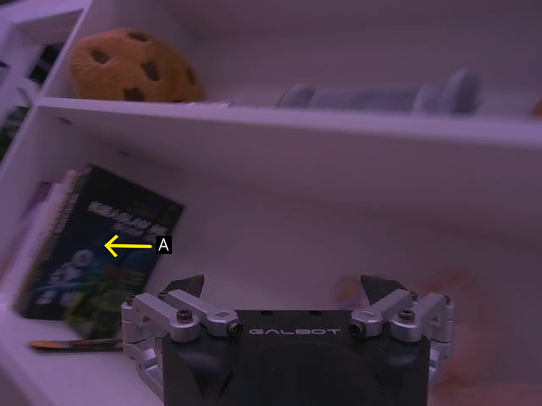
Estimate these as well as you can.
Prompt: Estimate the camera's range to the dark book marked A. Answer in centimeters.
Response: 57.4

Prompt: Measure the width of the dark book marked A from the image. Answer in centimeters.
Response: 18.9

